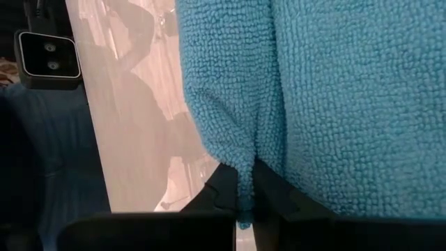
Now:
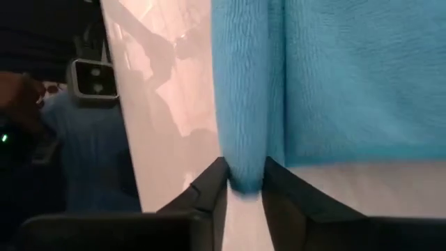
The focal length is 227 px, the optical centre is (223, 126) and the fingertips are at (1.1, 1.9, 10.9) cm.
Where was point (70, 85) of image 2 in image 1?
[19, 62]
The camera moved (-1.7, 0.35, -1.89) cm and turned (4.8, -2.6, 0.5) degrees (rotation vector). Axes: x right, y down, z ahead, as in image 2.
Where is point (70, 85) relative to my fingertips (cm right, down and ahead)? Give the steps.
In image 1: (19, 62)
Lens distortion: small
Without the rotation = (19, 62) rotated by (-4.8, 2.6, -0.5) degrees = (40, 86)
Parallax in x = 40 - 70 = -30 px
Pixels from centre = 40 - 223 = -183 px
Depth = (focal length × move right - pixels from centre × move ahead) / parallax = (227 × (-1.7) - (-183) × (-1.89)) / (-30) = (-385.9 - 345.87) / (-30) = -731.77 / (-30) = 24.4 cm
Right of the camera ≈ -16.8 cm
Down from the camera ≈ -4.5 cm
Offset = (right, down, depth) - fingertips = (-16.8, -4.5, 24.4) - (1.1, 1.9, 10.9) = (-17.9, -6.4, 13.5) cm
Between the fingers? no
